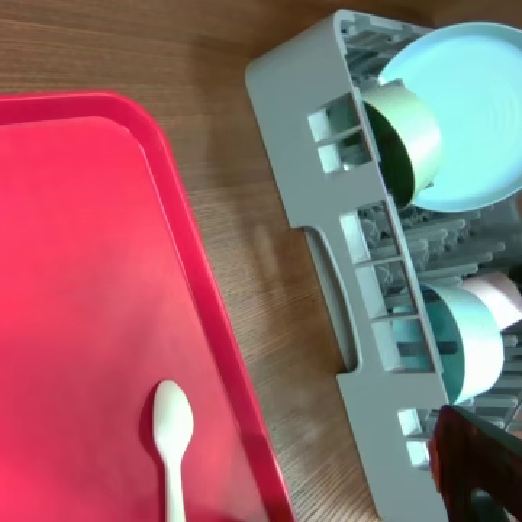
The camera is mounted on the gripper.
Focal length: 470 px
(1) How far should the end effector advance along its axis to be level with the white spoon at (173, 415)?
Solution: 17.3 cm
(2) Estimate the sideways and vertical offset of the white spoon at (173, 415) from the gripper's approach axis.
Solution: 2.4 cm to the left, then 16.5 cm down
